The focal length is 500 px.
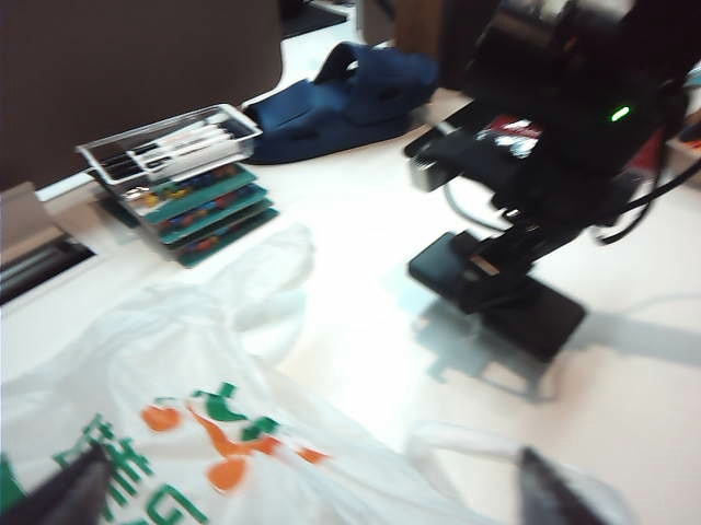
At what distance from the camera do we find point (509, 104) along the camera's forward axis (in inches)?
11.51

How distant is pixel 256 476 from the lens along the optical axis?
20.3 centimetres

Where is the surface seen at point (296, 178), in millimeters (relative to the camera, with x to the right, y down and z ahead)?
(-83, -110, 643)

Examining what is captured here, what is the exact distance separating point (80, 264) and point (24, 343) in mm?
106

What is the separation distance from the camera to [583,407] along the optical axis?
0.387m

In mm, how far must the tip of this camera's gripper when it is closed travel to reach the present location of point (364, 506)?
81

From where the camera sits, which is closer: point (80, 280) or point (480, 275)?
point (480, 275)

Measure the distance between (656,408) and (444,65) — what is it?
25.35 inches

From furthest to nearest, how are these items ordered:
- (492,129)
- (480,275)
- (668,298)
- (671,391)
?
(492,129) → (668,298) → (671,391) → (480,275)

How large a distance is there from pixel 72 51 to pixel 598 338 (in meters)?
0.612

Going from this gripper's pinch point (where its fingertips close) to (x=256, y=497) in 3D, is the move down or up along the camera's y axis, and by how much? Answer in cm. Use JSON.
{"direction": "down", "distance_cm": 5.2}

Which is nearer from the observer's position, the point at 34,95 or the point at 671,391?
the point at 671,391

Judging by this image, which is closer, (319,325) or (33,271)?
(319,325)

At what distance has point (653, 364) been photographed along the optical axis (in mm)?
416

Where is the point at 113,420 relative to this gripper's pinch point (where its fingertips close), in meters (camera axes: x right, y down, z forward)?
(-0.096, 0.029, 0.119)

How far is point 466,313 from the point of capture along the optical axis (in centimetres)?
41.5

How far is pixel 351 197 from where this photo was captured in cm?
61.1

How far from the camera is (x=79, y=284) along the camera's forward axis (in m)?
0.497

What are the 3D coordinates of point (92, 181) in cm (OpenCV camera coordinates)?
(-34.4, -10.7, 64.3)

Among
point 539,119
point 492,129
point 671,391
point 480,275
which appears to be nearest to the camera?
point 539,119

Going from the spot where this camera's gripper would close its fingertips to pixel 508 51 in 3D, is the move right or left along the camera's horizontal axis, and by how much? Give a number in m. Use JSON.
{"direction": "right", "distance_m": 0.091}

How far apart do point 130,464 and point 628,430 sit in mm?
340

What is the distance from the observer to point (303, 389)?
402 mm

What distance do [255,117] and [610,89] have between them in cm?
50.7

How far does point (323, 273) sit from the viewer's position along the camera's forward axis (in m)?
0.506

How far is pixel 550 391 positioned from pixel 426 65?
51.9 cm

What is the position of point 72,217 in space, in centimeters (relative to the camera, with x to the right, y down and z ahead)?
(-33.5, -5.5, 58.4)
